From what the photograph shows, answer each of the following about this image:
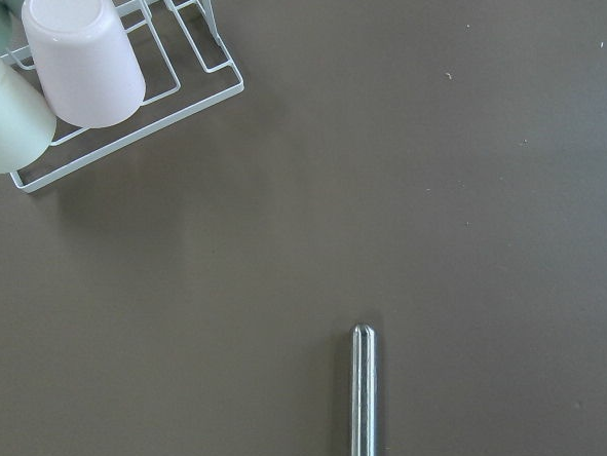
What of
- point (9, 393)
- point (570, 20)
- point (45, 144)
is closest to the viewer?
point (45, 144)

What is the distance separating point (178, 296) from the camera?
429mm

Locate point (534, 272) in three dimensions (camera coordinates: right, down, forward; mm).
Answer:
(218, 42, 449)

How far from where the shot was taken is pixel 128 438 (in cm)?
40.2

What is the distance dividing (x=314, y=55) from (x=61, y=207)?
0.285 meters

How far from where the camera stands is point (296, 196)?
1.487 ft

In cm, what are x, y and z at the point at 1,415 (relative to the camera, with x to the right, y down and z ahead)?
(-25.3, 15.7, 40.1)

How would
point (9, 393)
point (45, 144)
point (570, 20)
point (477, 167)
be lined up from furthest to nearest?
point (570, 20) → point (477, 167) → point (9, 393) → point (45, 144)

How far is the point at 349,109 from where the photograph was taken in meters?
0.474

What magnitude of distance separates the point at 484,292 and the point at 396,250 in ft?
0.293

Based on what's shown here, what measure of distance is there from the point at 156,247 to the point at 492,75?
1.235ft

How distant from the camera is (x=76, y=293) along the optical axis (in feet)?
1.394

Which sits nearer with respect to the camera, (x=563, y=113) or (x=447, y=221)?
(x=447, y=221)

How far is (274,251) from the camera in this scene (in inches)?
17.37

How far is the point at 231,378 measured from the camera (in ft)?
1.365

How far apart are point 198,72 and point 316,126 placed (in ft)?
0.424

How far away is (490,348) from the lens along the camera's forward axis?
0.432 meters

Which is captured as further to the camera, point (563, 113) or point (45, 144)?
point (563, 113)

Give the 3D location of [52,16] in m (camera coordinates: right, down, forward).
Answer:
(-0.160, -0.135, 0.304)

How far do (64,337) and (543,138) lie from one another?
49.1 cm

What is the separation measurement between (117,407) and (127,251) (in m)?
0.134

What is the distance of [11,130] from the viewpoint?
0.338 m

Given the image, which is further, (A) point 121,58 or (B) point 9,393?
(B) point 9,393
